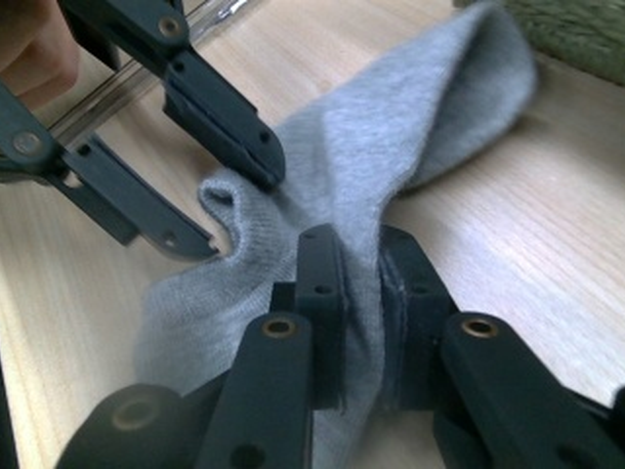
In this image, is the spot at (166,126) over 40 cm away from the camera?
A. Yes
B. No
B. No
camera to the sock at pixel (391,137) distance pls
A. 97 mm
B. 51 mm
A. 97 mm
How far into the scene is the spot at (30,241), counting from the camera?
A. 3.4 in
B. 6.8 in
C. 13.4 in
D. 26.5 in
B. 6.8 in
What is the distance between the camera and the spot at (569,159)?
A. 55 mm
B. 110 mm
B. 110 mm
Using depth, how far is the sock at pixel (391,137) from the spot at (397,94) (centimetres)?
1.1 cm.
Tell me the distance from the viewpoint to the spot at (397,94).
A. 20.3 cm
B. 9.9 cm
B. 9.9 cm
